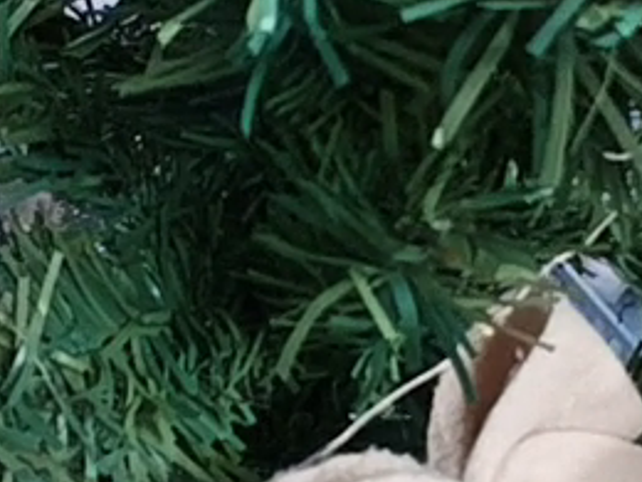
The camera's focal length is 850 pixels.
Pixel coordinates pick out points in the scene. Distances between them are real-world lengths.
distance from the point at (206, 339) to the point at (28, 270) is roughly 41 millimetres
Measured in 3D, the distance from the point at (55, 102) to the point at (109, 396) is 51 millimetres.
The point at (55, 102) has a depth from the camera of 135 millimetres.
Between the point at (35, 300) and the point at (206, 339), the more distant from the lens is the point at (206, 339).
Measured from the camera, the farther of the point at (260, 322) and the point at (35, 28) is the point at (260, 322).
The point at (28, 270) sits 137 millimetres from the camera.
Seen from the camera, the point at (109, 396) lies at a depth of 144 millimetres.
